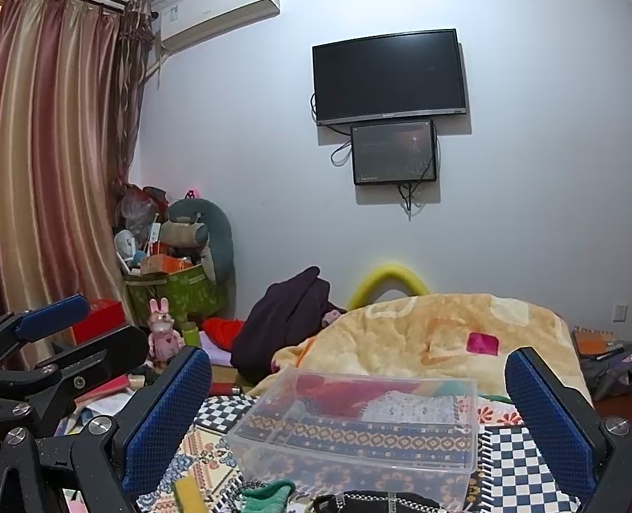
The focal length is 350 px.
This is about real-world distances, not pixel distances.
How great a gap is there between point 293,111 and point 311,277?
0.986m

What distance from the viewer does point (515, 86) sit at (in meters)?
1.338

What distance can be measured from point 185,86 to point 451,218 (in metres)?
1.805

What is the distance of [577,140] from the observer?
127.6cm

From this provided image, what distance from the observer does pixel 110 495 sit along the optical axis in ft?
0.157

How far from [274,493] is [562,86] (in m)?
1.876

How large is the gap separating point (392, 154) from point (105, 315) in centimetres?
139.5

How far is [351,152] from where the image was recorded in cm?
170.2

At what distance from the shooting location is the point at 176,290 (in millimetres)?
1678

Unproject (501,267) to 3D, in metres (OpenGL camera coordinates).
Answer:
(0.898, -0.056, -1.545)

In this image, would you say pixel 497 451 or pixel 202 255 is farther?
pixel 202 255

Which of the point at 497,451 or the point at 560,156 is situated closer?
the point at 497,451

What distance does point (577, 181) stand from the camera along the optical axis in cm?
131.8

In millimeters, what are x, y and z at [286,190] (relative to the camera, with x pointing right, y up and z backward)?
(-159, 353, -1864)

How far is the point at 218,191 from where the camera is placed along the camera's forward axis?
2.016 metres

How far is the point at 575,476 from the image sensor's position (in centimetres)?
5.4

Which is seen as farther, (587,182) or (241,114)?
(241,114)

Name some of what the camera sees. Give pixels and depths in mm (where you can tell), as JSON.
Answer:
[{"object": "clear plastic box", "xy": [361, 423]}, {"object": "yellow-green sponge", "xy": [193, 503], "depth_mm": 284}]
